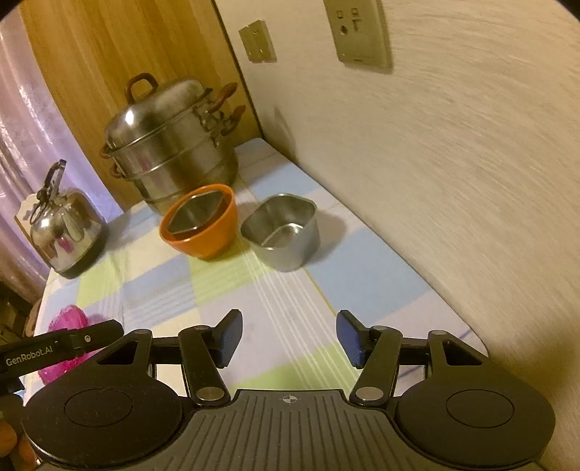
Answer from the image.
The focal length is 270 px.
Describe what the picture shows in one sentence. A tabletop by a pale wall holds a metal kettle, a stacked metal pot with a lid, an orange container and a grey one, with black gripper fingers in the foreground.
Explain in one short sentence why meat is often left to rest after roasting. Resting lets the juices settle back into the meat so it stays moist when cut.
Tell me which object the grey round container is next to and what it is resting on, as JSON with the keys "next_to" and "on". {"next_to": "orange container", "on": "checked tablecloth"}
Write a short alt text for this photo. A black two-fingered gripper reaches over a table with a checked cloth, a kettle, a steamer pot and two small containers.
Please report the distance between the lens and the spot at pixel (469, 230). (Unit: centimeters) 21.1
What's the camera depth reading for the orange bowl at (203, 232), in centimeters? 39.8
